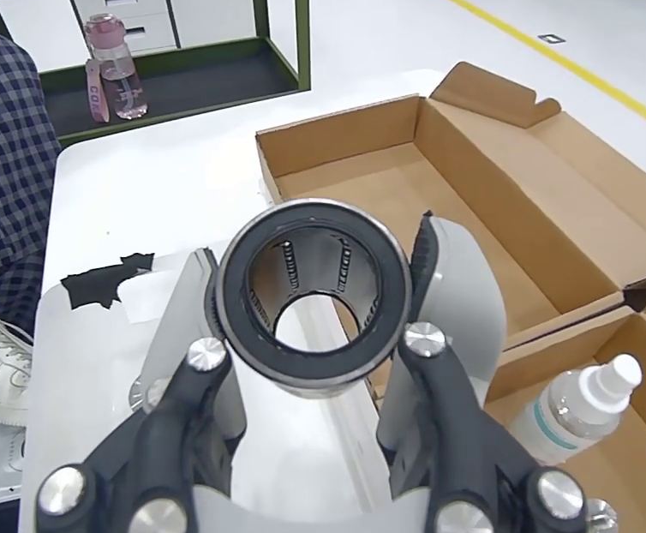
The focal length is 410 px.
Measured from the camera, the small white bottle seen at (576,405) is 0.217 m away.
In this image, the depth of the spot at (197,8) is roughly 1.743 m.
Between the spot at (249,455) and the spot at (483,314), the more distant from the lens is the spot at (249,455).
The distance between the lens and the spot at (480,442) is 0.071 m.
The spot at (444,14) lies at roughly 2.399 m from the camera.
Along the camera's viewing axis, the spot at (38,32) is 2.224 m out.
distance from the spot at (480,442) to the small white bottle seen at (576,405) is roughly 0.187 m
